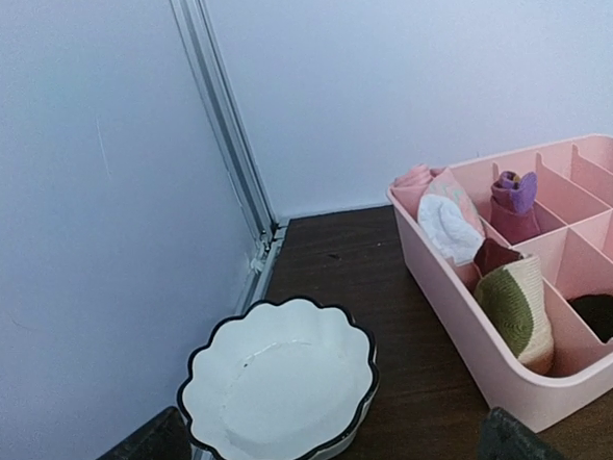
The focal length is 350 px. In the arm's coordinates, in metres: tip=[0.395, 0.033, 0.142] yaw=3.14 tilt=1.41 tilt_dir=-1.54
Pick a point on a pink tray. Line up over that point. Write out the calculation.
Pink tray: at (593, 233)
Spot straight below the gripper: below the image
Offset right in the image: about 0.213 m
Offset up in the image: about 0.164 m
Image right, in the arm's axes = (cos(yaw), sin(yaw)) = (cos(3.14), sin(3.14)) = (-1.000, 0.002)
Image up, in the arm's axes = (-sin(yaw), cos(yaw)) = (-0.002, -1.000)
Move = offset right * image right + offset up * image up = 0.213 * (-1.000, 0.002) + 0.164 * (-0.002, -1.000) = (-0.213, -0.164) m
Goal = tip + move = (0.395, 0.033) + (-0.213, -0.164) = (0.182, -0.131) m
Distance to move = sqrt((-0.213)^2 + (-0.164)^2) = 0.269 m
Lined up to begin with (within 0.02 m)? 0.269 >= 0.02, so no
